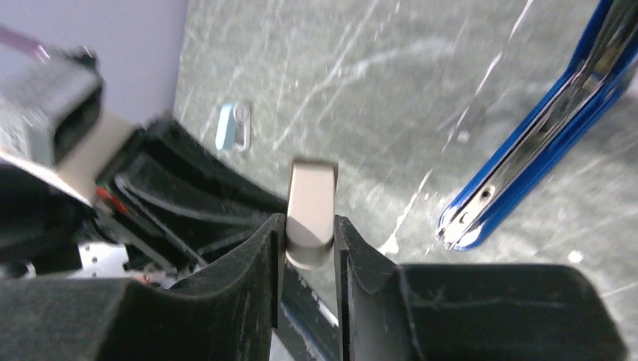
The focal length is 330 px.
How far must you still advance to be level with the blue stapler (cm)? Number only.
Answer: 7
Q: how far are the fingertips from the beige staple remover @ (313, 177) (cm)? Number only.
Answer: 2
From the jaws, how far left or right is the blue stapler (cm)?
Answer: right by 15
